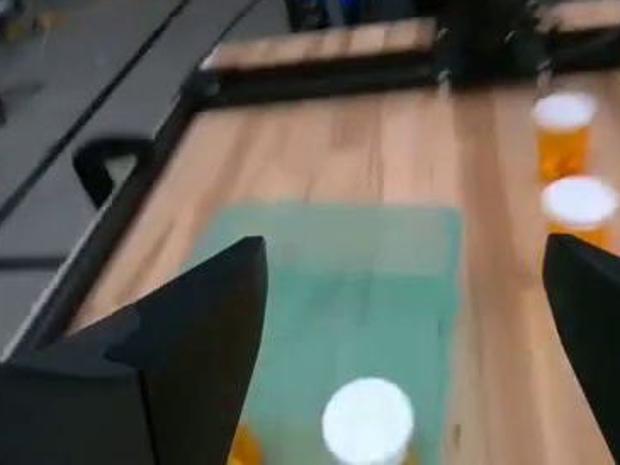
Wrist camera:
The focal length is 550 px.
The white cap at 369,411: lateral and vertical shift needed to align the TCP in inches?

0.3 to the left; 6.0 down

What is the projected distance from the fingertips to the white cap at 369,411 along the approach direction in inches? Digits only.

4.6

